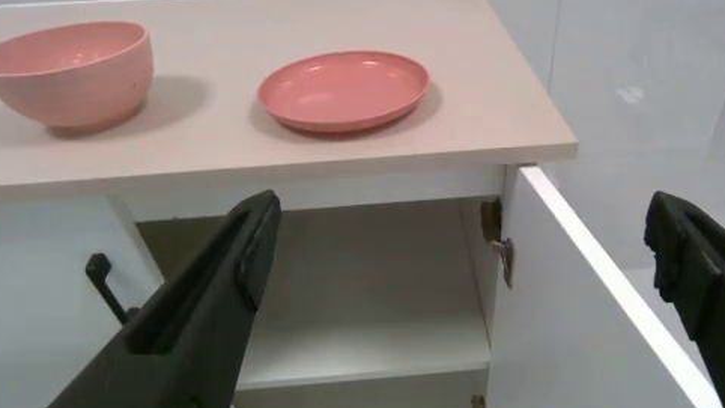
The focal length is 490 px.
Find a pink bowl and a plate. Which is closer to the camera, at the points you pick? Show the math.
Pink bowl: pixel (68, 74), depth: about 40.6 cm
Plate: pixel (339, 92), depth: about 51.6 cm
Comparison: 40.6 < 51.6
Closer to the camera: pink bowl
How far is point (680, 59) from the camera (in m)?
1.029
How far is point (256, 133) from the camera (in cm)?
45.1
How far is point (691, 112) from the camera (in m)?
1.130
